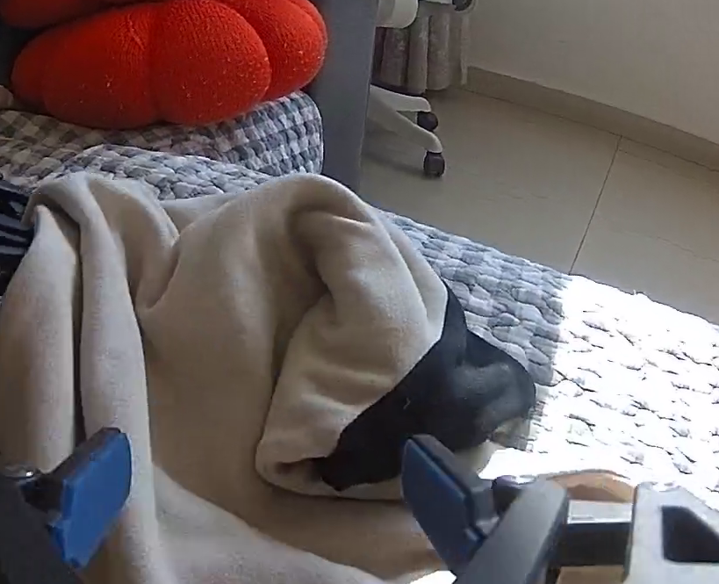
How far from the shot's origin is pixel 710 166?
200.2 cm

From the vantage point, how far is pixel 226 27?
615 millimetres

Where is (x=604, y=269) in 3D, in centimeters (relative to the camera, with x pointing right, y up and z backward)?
(56.9, 5.1, -143.7)

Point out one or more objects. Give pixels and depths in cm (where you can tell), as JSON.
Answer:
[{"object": "beige fleece garment", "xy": [222, 300]}, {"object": "grey quilted bed", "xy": [652, 369], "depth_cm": 33.5}]

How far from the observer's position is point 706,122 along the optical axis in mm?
1950

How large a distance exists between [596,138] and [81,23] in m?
1.926

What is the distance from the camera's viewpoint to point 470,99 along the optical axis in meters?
2.320

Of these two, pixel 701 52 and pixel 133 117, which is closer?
pixel 133 117

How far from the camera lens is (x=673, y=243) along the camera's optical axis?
162.6 cm

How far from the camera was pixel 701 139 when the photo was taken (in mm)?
1985

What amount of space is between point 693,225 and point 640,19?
723 mm

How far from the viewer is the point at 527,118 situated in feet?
7.340

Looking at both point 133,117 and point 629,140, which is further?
point 629,140

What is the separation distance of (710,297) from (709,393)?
4.171ft

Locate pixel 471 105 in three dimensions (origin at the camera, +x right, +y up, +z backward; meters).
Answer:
(0.420, 0.670, -2.290)

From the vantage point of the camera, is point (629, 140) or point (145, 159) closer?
point (145, 159)

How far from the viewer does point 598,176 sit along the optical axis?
1942 millimetres
